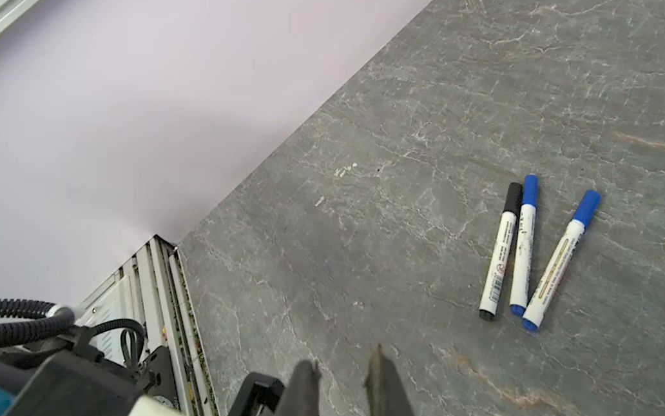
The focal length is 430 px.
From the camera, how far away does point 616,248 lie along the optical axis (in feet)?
1.28

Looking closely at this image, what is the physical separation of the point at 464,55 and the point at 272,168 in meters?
0.34

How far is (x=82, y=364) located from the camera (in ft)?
0.37

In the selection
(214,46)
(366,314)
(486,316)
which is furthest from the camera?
(214,46)

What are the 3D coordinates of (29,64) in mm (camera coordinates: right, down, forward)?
(-394, -177, 551)

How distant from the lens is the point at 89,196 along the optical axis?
0.67 meters

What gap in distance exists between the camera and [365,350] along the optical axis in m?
0.47

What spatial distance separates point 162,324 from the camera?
0.66 metres

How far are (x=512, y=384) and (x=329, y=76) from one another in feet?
1.72

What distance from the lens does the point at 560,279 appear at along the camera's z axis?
0.40 metres

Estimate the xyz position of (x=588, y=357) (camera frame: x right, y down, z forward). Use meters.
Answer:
(0.207, 0.110, 0.367)

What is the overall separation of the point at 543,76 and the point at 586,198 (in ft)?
0.59

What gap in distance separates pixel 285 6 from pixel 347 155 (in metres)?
0.24

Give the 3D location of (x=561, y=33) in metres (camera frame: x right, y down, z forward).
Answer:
(0.300, -0.213, 0.535)

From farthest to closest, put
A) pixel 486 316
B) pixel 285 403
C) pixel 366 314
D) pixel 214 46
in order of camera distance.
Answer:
pixel 214 46 → pixel 366 314 → pixel 486 316 → pixel 285 403

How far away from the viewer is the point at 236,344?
1.872ft

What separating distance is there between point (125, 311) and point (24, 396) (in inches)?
26.40

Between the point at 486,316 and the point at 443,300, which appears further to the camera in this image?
the point at 443,300

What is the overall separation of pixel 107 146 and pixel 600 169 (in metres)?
0.64

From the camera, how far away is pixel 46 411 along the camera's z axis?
0.336ft

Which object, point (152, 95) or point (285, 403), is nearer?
point (285, 403)

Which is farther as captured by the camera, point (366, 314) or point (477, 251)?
point (366, 314)

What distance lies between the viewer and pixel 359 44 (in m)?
0.74
